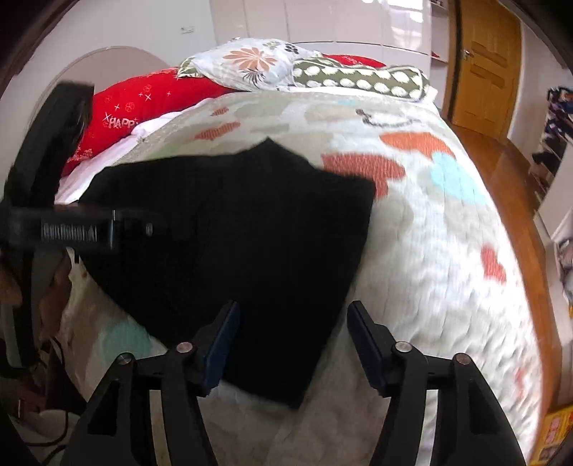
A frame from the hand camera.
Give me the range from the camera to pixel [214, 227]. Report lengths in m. 0.172 m
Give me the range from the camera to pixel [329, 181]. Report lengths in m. 0.192 m
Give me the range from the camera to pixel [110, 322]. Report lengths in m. 0.135 m
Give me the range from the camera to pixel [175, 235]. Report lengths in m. 0.165 m
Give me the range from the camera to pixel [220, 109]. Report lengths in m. 0.455 m
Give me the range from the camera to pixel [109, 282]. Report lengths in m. 0.151 m
